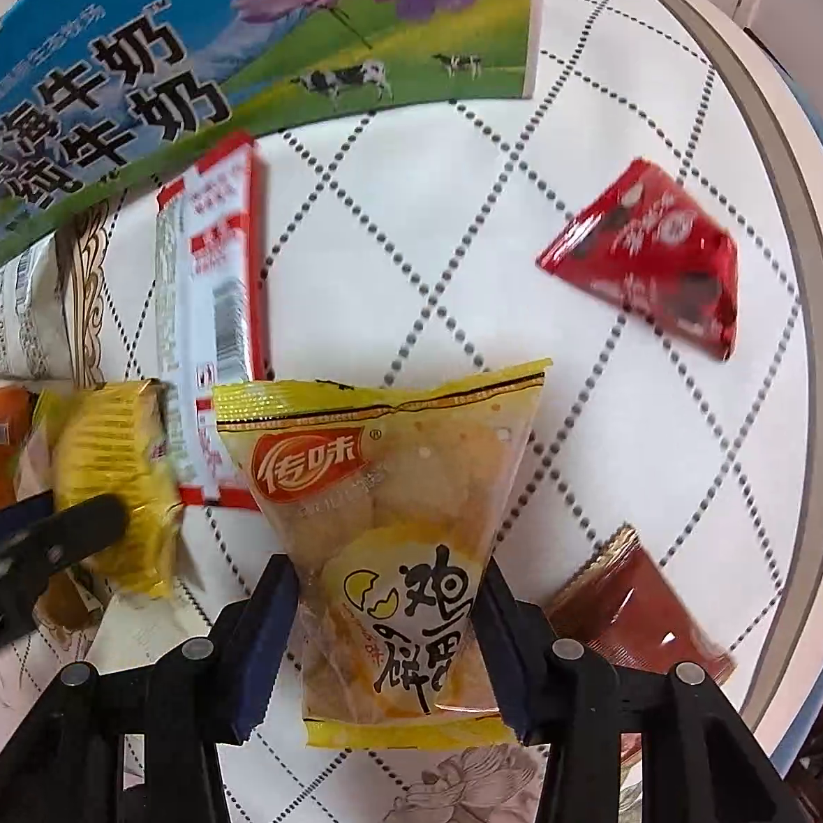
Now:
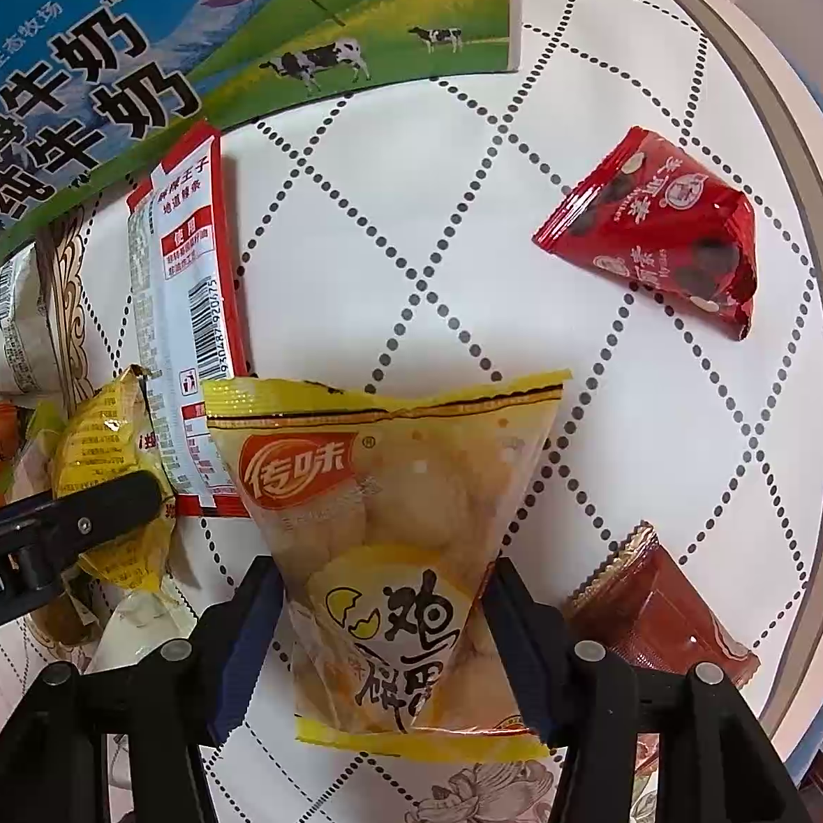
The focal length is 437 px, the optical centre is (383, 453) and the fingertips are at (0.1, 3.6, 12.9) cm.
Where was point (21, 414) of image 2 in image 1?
[32, 400]
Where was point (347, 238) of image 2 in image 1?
[365, 252]
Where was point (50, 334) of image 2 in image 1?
[65, 323]
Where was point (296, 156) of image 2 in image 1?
[321, 171]
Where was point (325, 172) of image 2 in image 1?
[348, 189]
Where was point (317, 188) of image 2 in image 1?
[340, 203]
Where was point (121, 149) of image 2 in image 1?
[151, 150]
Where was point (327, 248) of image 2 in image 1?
[346, 260]
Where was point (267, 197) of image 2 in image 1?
[292, 207]
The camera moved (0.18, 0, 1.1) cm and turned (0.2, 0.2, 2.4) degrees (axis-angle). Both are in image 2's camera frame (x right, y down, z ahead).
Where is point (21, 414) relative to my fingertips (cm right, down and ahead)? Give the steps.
Match in image 1: (32, 400)
Lens distortion: too large to triangulate
Depth ≈ 16.1 cm
Right of the camera ≈ -18.2 cm
Down from the camera ≈ -1.9 cm
From the fingertips = (right, down, depth) - fingertips = (-18.2, -1.9, 16.1) - (0.1, 3.6, 12.9) = (-18.3, -5.5, 3.2) cm
Between the fingers? no
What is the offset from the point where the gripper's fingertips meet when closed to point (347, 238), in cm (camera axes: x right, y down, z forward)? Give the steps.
Match in image 1: (365, 252)
Lens distortion: too large to triangulate
Depth ≈ 11.0 cm
Right of the camera ≈ -1.0 cm
Down from the camera ≈ -6.0 cm
From the fingertips = (right, down, depth) - fingertips = (-1.0, -6.0, 11.0) - (0.1, 3.6, 12.9) = (-1.1, -9.6, -1.9) cm
Between the fingers? no
